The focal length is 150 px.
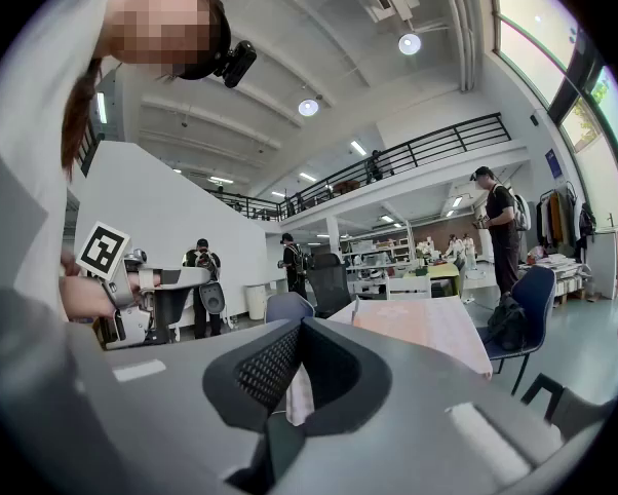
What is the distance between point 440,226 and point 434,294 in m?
6.652

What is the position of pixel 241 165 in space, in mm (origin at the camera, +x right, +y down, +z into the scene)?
(-3250, -3951, 6548)

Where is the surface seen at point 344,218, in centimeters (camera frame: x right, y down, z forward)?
(132.1, -108.6, 560.0)

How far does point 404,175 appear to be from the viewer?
3.041 meters

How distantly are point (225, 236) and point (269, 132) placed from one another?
4.920m

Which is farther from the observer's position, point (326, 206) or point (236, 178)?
point (236, 178)

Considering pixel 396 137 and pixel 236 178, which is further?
pixel 236 178

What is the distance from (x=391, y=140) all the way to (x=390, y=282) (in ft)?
14.429

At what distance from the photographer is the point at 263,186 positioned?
7.214 meters

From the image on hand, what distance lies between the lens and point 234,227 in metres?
3.235

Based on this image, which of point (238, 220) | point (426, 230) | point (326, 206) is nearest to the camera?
point (238, 220)

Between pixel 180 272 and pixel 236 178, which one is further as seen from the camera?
pixel 236 178

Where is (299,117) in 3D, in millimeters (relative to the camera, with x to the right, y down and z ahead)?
(-341, -4868, 4716)

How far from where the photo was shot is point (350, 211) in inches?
173.31

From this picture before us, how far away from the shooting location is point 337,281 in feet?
5.914

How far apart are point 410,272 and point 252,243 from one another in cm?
319.7

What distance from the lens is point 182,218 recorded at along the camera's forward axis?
7.813ft

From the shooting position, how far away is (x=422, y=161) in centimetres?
302.5

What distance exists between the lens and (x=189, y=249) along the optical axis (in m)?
2.415

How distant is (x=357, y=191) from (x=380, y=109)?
9.382ft

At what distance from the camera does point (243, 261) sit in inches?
128.21

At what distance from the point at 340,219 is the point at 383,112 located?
3824 mm

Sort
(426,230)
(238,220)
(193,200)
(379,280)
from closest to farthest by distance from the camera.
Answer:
(193,200)
(238,220)
(379,280)
(426,230)
